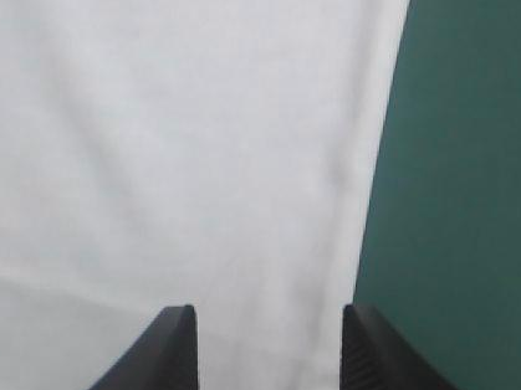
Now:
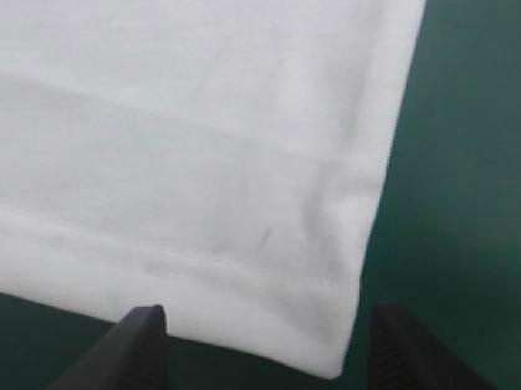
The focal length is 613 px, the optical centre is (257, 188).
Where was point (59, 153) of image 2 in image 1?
[90, 356]
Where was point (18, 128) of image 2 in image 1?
[59, 336]
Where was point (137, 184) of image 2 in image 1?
hidden
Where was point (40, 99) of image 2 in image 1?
[79, 313]
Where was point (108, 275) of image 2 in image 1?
out of view
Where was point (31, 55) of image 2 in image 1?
[75, 279]
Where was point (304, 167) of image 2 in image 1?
[282, 364]
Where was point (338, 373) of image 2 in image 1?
out of view
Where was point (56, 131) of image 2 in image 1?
[90, 338]
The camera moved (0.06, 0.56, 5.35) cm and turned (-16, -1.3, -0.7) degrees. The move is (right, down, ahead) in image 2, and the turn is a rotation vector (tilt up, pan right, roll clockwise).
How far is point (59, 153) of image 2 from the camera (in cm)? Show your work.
Same point in image 1: (90, 356)
Lens distortion: small
With the camera's turn undone = (90, 356) rotated by (16, 1.3, 0.7) degrees = (110, 178)
Parallax in x = 110 - 59 = 51 px
Pixels from centre = 110 - 257 = -147 px
Depth = (focal length * move right - pixels from centre * move ahead) / parallax = (613 * 0.06 - (-147) * 5.35) / 51 = (36.78 - (-786.45)) / 51 = 823.23 / 51 = 16.1 cm
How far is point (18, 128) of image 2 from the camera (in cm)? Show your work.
Same point in image 1: (59, 336)
Lens distortion: small
With the camera's turn undone = (59, 336) rotated by (16, 1.3, 0.7) degrees = (79, 159)
Parallax in x = 79 - 18 = 61 px
Pixels from centre = 79 - 257 = -178 px
Depth = (focal length * move right - pixels from centre * move ahead) / parallax = (613 * 0.06 - (-178) * 5.35) / 61 = (36.78 - (-952.3)) / 61 = 989.08 / 61 = 16.2 cm
